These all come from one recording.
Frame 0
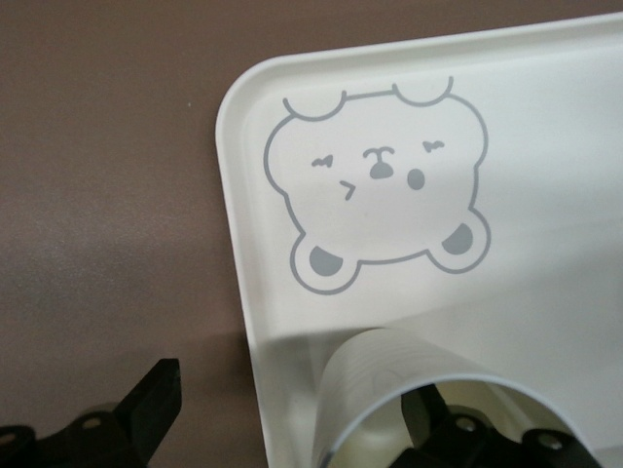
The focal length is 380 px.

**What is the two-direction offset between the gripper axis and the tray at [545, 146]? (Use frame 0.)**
It needs 4.7 inches to the right and 4.1 inches up.

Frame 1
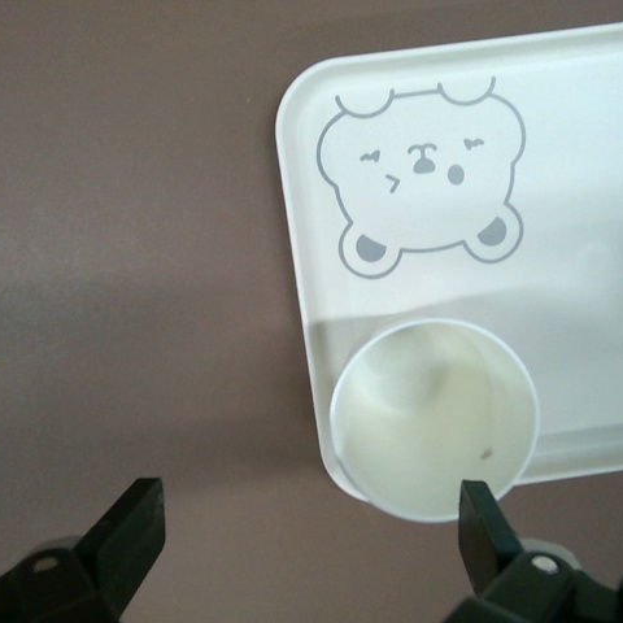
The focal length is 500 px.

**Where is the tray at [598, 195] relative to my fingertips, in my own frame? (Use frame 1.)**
5.5 inches to the right, 4.6 inches up and 3.9 inches forward to reach the tray at [598, 195].

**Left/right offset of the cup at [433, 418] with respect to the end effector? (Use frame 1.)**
Approximately 2.3 inches to the right.

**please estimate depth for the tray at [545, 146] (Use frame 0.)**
About 6.9 inches.

